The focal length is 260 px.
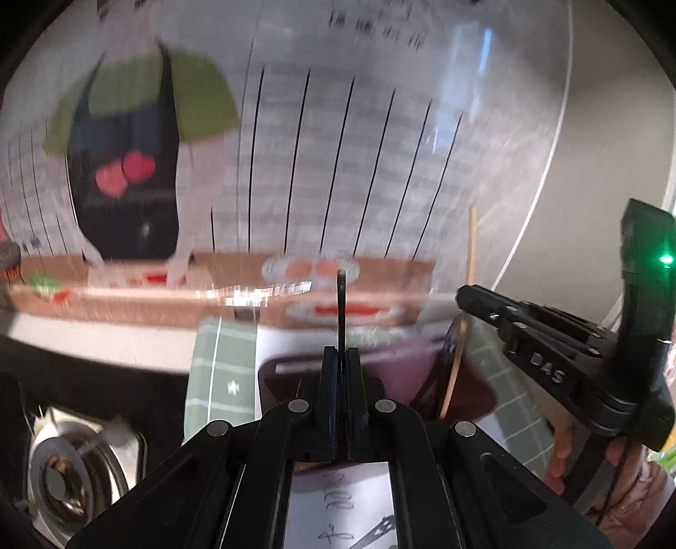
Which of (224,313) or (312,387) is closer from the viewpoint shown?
(312,387)

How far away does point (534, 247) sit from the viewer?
30.8 centimetres

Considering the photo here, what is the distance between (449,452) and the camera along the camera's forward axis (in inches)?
2.40

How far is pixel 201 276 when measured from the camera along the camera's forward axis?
278mm

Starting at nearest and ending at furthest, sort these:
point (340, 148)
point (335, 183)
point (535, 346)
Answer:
point (535, 346) → point (340, 148) → point (335, 183)

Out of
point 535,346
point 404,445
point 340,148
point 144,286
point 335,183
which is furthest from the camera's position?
point 144,286

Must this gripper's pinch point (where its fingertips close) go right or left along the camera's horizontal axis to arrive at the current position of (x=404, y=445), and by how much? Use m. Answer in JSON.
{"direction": "right", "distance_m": 0.019}

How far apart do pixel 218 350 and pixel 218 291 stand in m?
0.071

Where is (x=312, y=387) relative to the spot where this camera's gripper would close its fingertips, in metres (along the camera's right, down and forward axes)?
(-0.010, 0.004, -0.037)

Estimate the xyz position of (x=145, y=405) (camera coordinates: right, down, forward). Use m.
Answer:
(-0.214, 0.133, 0.204)

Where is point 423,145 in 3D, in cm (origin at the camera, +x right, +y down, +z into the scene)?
(8.8, -14.5, 23.2)

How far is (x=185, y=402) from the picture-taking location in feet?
0.737

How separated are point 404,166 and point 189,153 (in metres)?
0.214

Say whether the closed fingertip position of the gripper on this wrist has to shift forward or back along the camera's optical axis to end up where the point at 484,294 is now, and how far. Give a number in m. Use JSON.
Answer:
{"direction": "forward", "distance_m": 0.030}

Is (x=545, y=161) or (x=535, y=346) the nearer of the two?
(x=535, y=346)

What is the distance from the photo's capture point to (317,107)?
0.193 metres

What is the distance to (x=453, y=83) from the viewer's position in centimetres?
18.7

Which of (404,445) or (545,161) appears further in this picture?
(545,161)

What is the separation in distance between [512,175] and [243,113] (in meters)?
0.326

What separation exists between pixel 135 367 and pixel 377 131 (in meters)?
0.382

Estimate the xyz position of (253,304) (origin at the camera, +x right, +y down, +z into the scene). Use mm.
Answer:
(-105, 23, 308)

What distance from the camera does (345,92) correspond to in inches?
7.38

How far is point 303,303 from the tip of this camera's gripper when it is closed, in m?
0.198

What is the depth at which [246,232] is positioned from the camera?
0.849 ft

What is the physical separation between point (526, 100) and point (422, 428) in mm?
368

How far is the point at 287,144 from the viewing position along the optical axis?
0.691 ft

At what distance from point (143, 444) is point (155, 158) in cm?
28.5
